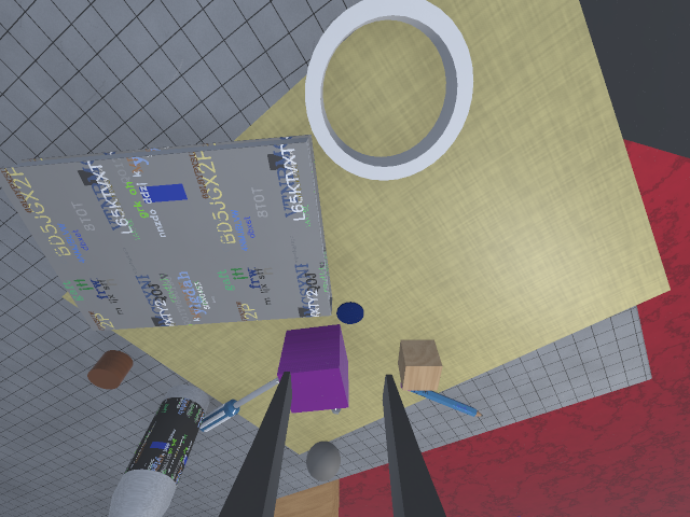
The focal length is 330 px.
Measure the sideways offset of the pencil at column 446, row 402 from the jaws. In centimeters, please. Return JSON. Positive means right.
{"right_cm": 10.9}
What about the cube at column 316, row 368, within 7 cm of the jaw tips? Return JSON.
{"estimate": false}
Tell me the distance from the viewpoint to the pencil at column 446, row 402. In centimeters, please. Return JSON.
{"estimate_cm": 34.9}
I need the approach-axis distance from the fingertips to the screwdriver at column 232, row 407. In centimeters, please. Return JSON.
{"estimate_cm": 12.5}
